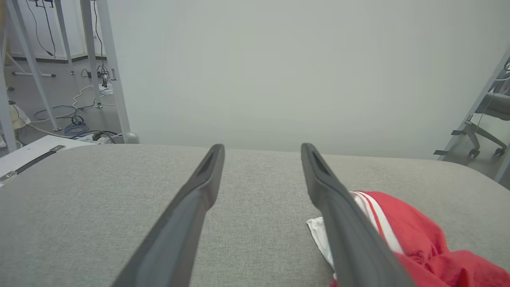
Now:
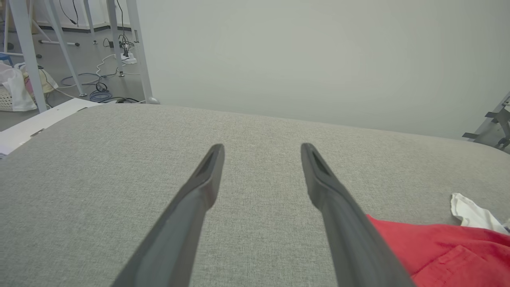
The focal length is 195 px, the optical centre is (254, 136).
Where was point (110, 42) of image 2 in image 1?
[88, 72]
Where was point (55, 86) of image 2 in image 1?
[28, 121]
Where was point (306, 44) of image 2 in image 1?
[280, 78]
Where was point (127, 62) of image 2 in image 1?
[106, 93]
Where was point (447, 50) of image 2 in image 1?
[407, 78]
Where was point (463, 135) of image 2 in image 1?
[435, 153]
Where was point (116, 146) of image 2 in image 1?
[89, 196]
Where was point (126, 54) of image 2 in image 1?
[104, 85]
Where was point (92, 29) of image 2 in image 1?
[70, 60]
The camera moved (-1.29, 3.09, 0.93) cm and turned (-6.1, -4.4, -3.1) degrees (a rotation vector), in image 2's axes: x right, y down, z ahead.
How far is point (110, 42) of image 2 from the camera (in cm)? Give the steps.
In image 1: (88, 72)
Lens distortion: too large to triangulate
Depth ≈ 196.7 cm
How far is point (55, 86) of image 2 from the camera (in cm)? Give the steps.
In image 1: (28, 121)
Lens distortion: too large to triangulate
Depth ≈ 100.6 cm
